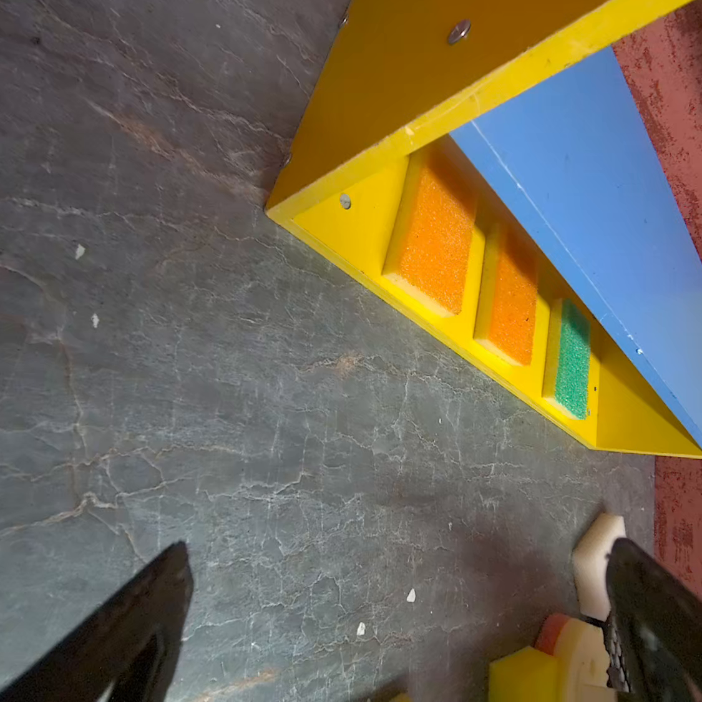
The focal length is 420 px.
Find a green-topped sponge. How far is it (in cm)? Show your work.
Location: (568, 354)
Edges: (564, 412), (569, 300)
Span in pixels = √((569 − 564)² + (412 − 300)²) = 112 px
True span ≈ 12.1 cm
Distance from the camera = focal length × true span / span in pixels = 420 × 12.1 / 112 = 45.4 cm
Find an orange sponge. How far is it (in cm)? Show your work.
Location: (426, 263)
Edges: (420, 302), (442, 155)
Span in pixels = √((442 − 420)² + (302 − 155)²) = 149 px
True span ≈ 11.6 cm
Distance from the camera = focal length × true span / span in pixels = 420 × 11.6 / 149 = 32.7 cm
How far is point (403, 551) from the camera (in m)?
0.308
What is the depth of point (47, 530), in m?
0.171
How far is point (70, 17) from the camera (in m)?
0.195
